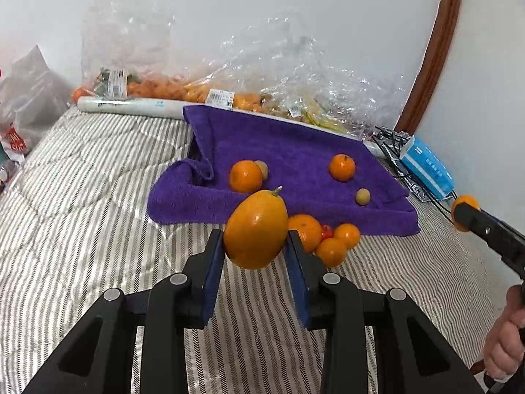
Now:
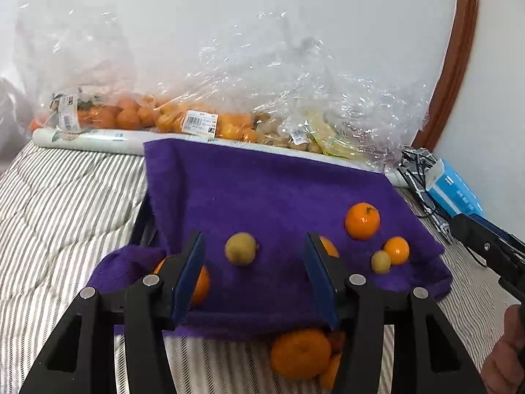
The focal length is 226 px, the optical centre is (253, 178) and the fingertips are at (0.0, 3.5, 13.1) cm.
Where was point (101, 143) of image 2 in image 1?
[143, 109]
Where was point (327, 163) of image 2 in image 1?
[317, 130]
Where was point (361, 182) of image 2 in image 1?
[343, 145]
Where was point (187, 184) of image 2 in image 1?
[215, 137]
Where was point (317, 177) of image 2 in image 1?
[310, 138]
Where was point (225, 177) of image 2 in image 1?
[243, 134]
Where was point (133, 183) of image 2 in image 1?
[173, 135]
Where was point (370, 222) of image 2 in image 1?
[347, 166]
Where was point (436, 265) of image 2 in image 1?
[402, 203]
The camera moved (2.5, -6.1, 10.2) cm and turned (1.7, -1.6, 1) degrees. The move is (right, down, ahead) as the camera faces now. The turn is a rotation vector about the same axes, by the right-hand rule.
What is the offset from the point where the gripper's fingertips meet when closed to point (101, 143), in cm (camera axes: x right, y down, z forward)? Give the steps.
In image 1: (143, 109)
Lens distortion: too large to triangulate
Depth by eye ≈ 25.6 cm
Right of the camera ≈ -20.9 cm
Down from the camera ≈ -4.8 cm
Offset = (right, down, depth) − fingertips = (-20.9, -4.8, 25.6) − (0.0, 3.5, 13.1) = (-20.9, -8.3, 12.5) cm
Would closing now pinch that exact spot? no
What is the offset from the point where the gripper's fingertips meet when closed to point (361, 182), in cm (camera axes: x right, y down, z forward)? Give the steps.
In image 1: (343, 145)
Lens distortion: too large to triangulate
Depth by eye ≈ 31.5 cm
Right of the camera ≈ 16.3 cm
Down from the camera ≈ 0.6 cm
Offset = (right, down, depth) − fingertips = (16.3, 0.6, 31.5) − (0.0, 3.5, 13.1) = (16.3, -2.9, 18.4) cm
Would closing now pinch that exact spot? no
